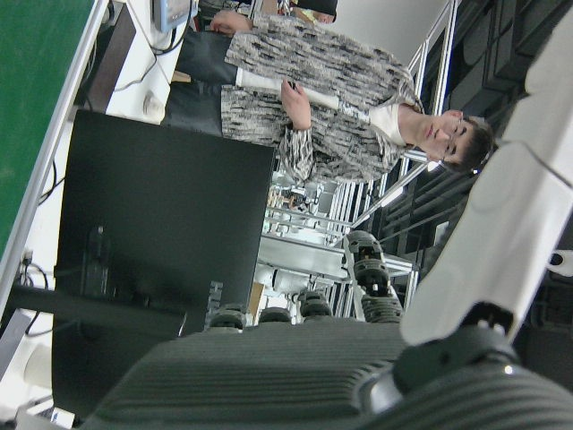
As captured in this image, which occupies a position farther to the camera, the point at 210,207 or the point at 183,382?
the point at 210,207

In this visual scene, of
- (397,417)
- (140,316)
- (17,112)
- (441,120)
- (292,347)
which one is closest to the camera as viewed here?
(397,417)

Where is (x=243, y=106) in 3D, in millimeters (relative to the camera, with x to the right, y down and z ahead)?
(-152, -380, 1410)

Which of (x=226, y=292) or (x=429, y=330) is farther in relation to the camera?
(x=226, y=292)

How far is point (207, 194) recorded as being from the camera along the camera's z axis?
0.618m

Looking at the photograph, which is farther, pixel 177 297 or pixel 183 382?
pixel 177 297

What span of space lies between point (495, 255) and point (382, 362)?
0.123ft

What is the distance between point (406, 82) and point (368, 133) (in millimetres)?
227

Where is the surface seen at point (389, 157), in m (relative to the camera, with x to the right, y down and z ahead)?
(0.368, -0.219, 1.496)

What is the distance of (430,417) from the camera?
3.17 inches

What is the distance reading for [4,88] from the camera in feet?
0.759

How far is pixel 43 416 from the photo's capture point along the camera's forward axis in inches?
32.89

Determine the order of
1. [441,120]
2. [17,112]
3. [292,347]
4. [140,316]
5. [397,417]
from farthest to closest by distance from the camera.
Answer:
[441,120], [140,316], [17,112], [292,347], [397,417]

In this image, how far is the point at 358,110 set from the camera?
1439mm

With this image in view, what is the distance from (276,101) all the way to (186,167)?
87.0cm

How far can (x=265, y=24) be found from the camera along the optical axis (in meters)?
1.411

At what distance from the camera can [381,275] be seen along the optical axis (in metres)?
0.223

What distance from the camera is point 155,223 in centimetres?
63.3

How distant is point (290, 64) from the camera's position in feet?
4.651

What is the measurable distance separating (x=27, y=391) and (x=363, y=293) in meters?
0.799

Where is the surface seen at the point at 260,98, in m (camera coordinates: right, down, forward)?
(-0.094, -0.405, 1.413)

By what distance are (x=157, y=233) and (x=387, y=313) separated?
504mm

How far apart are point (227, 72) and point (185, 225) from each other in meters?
0.901
